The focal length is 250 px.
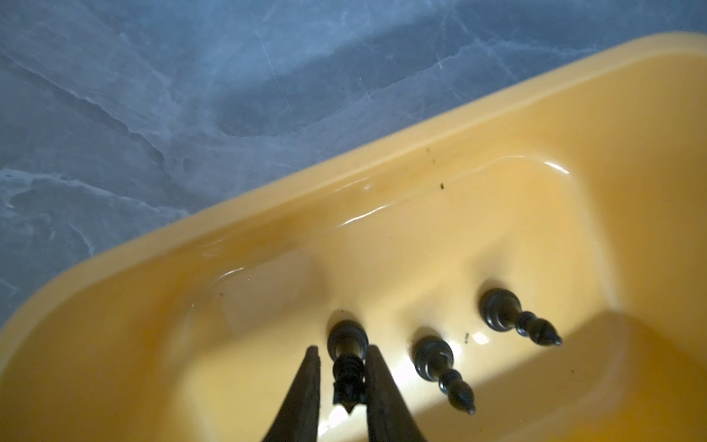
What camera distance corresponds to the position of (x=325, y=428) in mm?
126

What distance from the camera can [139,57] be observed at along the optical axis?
11.8 centimetres

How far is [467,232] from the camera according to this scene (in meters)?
0.132

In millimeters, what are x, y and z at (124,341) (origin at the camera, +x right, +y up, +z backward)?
(-83, -41, -88)

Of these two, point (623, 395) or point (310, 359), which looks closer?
point (310, 359)

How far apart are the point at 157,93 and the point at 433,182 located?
0.469 ft

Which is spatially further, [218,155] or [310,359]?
[218,155]

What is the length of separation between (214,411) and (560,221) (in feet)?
0.642

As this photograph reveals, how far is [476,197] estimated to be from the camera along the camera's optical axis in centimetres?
13.2

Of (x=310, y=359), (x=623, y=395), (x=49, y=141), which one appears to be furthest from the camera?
(x=623, y=395)

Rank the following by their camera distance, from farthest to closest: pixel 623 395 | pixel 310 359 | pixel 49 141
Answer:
pixel 623 395
pixel 49 141
pixel 310 359

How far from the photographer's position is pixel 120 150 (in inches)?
4.64

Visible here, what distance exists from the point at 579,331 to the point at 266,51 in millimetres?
212

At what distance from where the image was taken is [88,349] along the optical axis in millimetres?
75

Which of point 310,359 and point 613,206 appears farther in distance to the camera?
point 613,206

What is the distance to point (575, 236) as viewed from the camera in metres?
0.138

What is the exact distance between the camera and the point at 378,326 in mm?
128

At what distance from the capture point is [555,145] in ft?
0.420

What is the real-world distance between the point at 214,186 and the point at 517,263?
0.159m

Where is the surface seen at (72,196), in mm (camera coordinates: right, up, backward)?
(-136, 11, -116)

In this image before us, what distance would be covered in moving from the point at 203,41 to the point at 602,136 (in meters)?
0.189

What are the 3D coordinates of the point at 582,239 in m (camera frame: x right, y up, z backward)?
(0.120, -0.009, -0.138)

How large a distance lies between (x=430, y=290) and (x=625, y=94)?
10.0 cm
